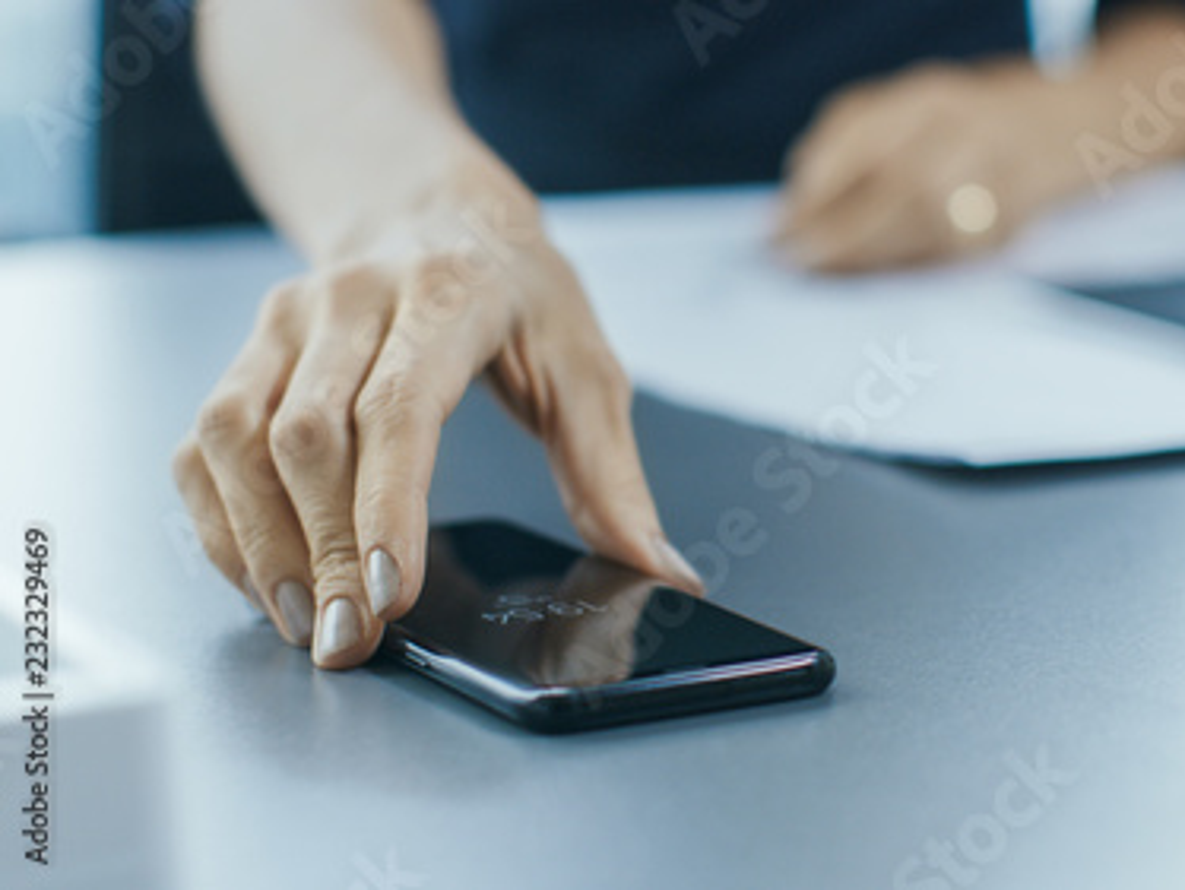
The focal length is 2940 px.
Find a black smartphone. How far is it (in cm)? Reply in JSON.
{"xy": [584, 638], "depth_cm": 66.6}
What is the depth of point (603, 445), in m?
0.768
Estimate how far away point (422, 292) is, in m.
0.792
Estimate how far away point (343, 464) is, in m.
0.727
